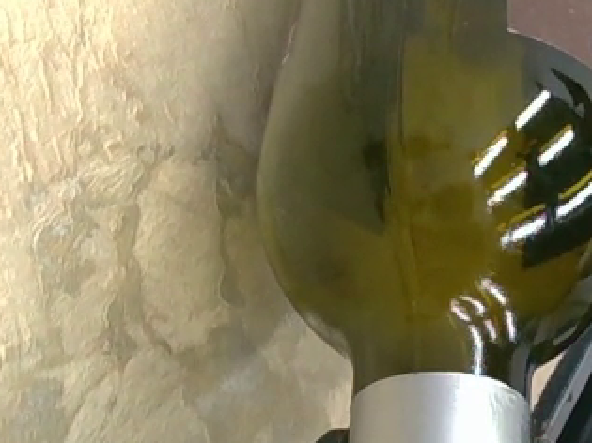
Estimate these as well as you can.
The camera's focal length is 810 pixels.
[request] At what distance from the camera does pixel [389, 325] appear? I need it in centimeters.
[reply] around 12.7 cm
[request] At what distance from the camera does pixel [506, 355] appear? I need it in centimeters.
[reply] around 12.3 cm
[request] At what distance from the camera does pixel [250, 359] appear? I need it in centimeters.
[reply] around 19.1 cm
[request] At what distance from the camera does pixel [164, 188] appear? I need it in centimeters.
[reply] around 18.8 cm
[request] At what distance from the camera does pixel [497, 186] appear? I need it in centimeters.
[reply] around 13.0 cm
[request] At what distance from the camera does pixel [583, 410] appear? I need it in centimeters.
[reply] around 31.1 cm
[request] How far is pixel [192, 239] from where the picture was taken? I need it in centimeters.
[reply] around 19.0 cm
[request] How far is pixel [389, 325] from pixel [192, 239]? I need it in centimeters.
[reply] around 7.4 cm
